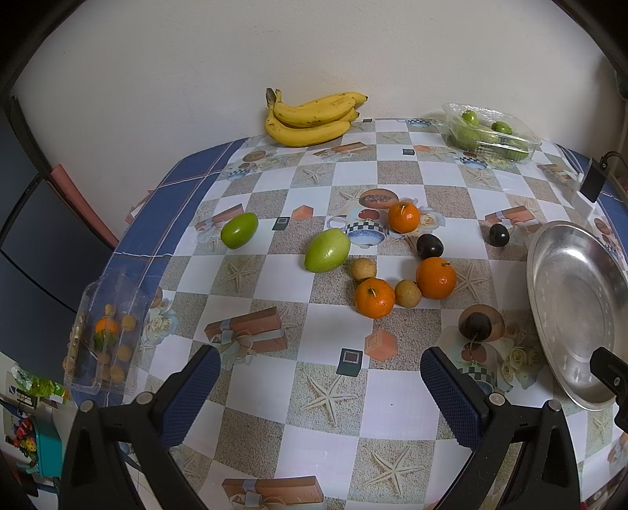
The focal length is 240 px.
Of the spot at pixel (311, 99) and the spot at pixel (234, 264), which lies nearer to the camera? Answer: In the comparison between the spot at pixel (311, 99) and the spot at pixel (234, 264), the closer to the camera is the spot at pixel (234, 264).
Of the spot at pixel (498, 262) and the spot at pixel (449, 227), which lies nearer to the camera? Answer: In the comparison between the spot at pixel (498, 262) and the spot at pixel (449, 227), the closer to the camera is the spot at pixel (498, 262).
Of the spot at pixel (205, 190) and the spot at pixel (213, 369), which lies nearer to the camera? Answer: In the comparison between the spot at pixel (205, 190) and the spot at pixel (213, 369), the closer to the camera is the spot at pixel (213, 369).
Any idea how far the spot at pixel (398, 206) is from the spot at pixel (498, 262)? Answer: The spot at pixel (398, 206) and the spot at pixel (498, 262) are 135 mm apart.
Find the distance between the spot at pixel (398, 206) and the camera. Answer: The distance between the camera and the spot at pixel (398, 206) comes out to 252 mm.
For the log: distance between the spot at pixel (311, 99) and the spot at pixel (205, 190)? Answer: The distance of the spot at pixel (311, 99) from the spot at pixel (205, 190) is about 307 mm.
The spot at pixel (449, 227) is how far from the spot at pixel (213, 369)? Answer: The distance from the spot at pixel (213, 369) to the spot at pixel (449, 227) is 281 mm.
